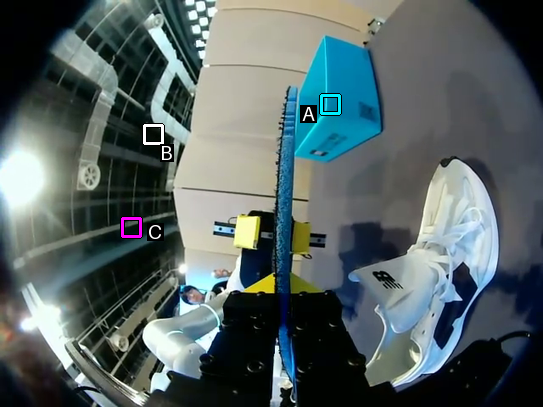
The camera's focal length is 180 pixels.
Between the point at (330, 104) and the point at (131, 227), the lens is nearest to the point at (330, 104).
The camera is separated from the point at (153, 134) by 4.27 meters.
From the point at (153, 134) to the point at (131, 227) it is 3.02 meters.
